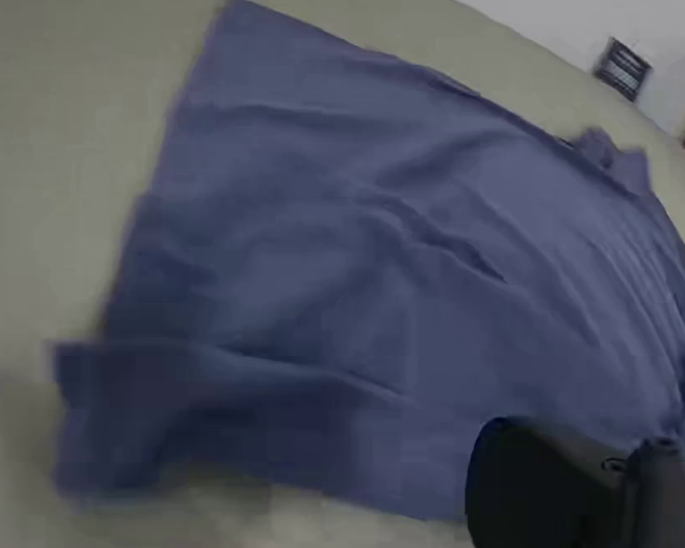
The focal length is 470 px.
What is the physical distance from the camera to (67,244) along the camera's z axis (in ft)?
0.669

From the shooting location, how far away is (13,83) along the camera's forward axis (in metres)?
0.239

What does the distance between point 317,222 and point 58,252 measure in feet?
0.494

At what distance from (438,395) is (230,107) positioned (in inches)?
9.36

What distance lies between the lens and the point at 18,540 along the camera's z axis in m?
0.130

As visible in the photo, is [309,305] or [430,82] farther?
[430,82]

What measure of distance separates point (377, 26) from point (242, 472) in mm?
553

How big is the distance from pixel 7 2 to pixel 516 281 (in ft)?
1.566

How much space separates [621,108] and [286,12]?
88.5 centimetres

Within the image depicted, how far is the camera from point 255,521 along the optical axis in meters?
0.180

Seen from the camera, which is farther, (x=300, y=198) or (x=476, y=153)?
(x=476, y=153)

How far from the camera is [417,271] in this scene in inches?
11.77

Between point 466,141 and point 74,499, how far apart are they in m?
0.400

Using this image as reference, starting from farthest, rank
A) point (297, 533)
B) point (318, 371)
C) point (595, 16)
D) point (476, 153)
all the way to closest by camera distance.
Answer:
point (595, 16), point (476, 153), point (318, 371), point (297, 533)

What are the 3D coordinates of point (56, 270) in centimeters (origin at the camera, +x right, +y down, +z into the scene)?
(-13.4, 0.2, 19.4)

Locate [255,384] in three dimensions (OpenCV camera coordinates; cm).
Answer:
(-3.7, 5.1, 20.8)

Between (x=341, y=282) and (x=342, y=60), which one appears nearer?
(x=341, y=282)

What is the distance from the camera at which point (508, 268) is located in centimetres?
34.4

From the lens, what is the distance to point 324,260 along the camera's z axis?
0.271m

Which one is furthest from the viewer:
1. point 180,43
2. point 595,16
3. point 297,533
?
point 595,16

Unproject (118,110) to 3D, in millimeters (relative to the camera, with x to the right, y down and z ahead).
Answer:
(-144, -106, 269)

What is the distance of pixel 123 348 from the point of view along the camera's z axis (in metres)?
0.190

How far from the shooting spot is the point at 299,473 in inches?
7.83
